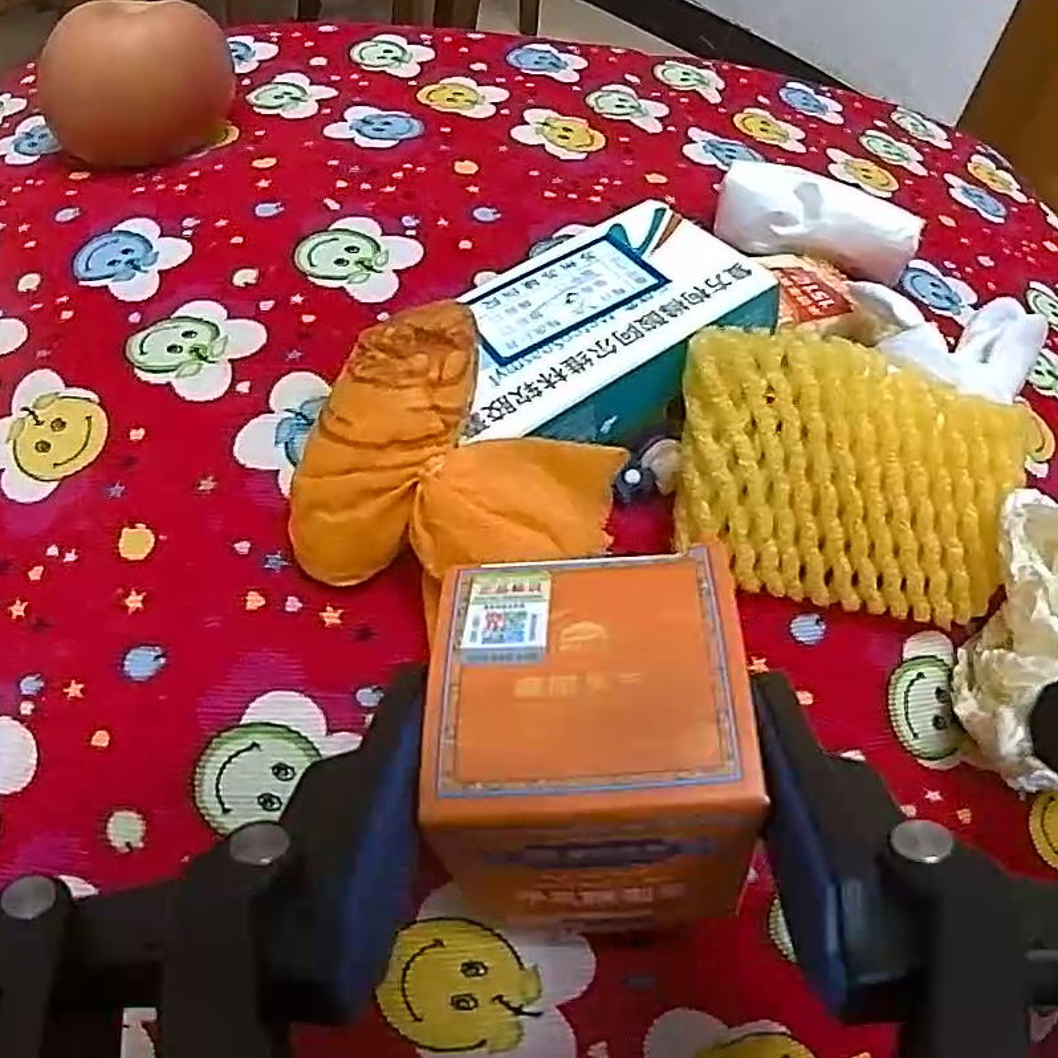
If the image were rotated 180 degrees, which side of the apple would the orange crumpled wrapper be on, right or left?

left

Is the apple closer to the image's right edge than to its left edge?

no

By the rule that equal-sized things look smaller with distance, which of two equal-sized objects at these positions would seem largest, the apple or the orange crumpled wrapper?

the orange crumpled wrapper

A helper must lay a rope straight from the camera to one object. Which requires the shortest rope, the orange crumpled wrapper or the apple?

the orange crumpled wrapper

